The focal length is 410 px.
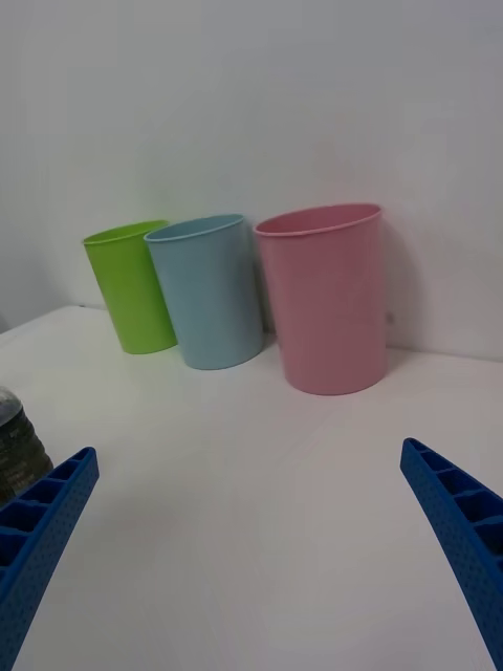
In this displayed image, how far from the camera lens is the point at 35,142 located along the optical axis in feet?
3.13

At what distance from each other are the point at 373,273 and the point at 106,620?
17.41 inches

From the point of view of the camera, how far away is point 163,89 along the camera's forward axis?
2.214ft

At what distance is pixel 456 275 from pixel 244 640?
474mm

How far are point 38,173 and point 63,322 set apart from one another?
0.37 meters

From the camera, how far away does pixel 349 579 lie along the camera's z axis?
0.32m

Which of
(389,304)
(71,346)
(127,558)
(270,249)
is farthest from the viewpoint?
(71,346)

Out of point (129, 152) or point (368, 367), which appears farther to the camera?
point (129, 152)

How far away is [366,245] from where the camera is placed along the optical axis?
479 mm

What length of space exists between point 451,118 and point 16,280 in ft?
4.45

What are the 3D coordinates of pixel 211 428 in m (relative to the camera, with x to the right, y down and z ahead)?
(-0.046, 0.116, 0.532)

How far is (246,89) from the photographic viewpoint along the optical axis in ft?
1.94

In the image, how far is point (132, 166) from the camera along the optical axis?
80.0cm

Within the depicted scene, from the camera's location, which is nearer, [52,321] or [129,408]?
[129,408]

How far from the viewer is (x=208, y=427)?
0.54 metres

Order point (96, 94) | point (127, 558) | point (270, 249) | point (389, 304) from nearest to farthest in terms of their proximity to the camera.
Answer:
point (127, 558) < point (270, 249) < point (389, 304) < point (96, 94)

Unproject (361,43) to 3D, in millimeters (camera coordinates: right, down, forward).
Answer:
(135, -351, 483)

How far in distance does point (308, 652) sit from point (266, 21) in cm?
68.1

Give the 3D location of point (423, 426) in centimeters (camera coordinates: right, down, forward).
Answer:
(19.9, 9.9, 46.3)

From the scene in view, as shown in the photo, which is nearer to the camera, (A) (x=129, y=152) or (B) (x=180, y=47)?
(B) (x=180, y=47)

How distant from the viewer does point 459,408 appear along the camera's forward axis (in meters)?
0.48

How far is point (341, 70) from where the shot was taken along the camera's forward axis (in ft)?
1.67

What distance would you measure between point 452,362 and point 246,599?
41.4 centimetres
